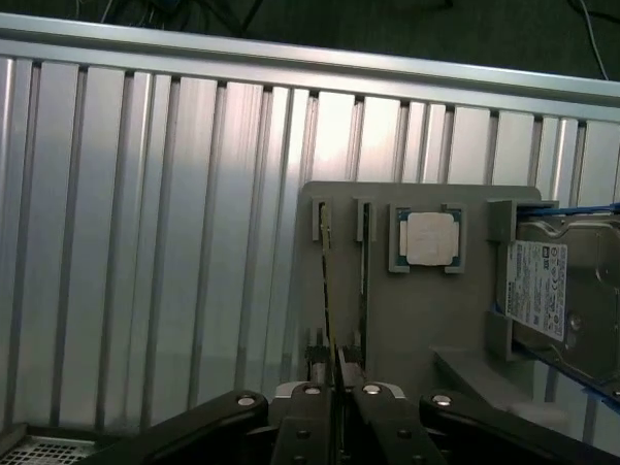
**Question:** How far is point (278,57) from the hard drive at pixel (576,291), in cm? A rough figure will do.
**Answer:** 28

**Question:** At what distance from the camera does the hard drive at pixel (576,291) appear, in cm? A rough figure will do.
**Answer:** 24

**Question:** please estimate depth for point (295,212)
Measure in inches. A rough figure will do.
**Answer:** 14

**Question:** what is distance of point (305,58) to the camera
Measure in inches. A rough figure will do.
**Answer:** 14

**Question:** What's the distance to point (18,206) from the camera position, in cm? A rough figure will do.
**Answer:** 35

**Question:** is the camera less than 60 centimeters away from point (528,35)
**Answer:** nope

